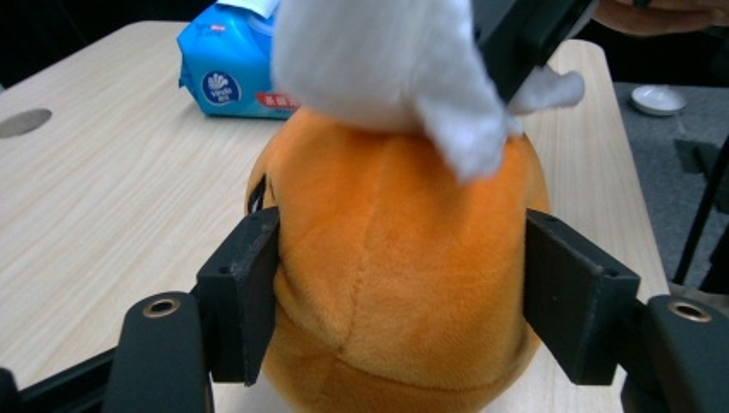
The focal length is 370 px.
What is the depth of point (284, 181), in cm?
8.8
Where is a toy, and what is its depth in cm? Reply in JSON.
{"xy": [396, 176], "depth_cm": 7.8}
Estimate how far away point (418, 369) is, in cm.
7.2
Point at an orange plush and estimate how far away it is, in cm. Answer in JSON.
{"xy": [403, 336], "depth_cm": 7.2}
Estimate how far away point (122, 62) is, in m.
0.430
